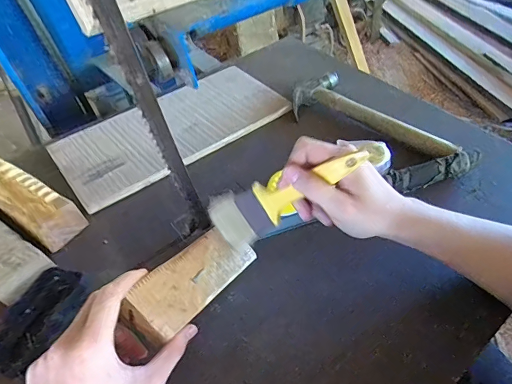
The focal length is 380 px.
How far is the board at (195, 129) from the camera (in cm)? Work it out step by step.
Opposite edges: (67, 184), (266, 85)
Real size across the view ≈ 35.2 cm
Size in the image = sqrt((266 - 67)^2 + (184 - 85)^2) = 222 px
Distance from the camera = focal length * real size / size in the image = 380 * 35.2 / 222 = 60.3 cm
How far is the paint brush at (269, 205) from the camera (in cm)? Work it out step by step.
Opposite edges: (208, 215), (369, 157)
Real size across the view ≈ 16.3 cm
Size in the image = sqrt((369 - 208)^2 + (215 - 157)^2) = 171 px
Distance from the camera = focal length * real size / size in the image = 380 * 16.3 / 171 = 36.2 cm
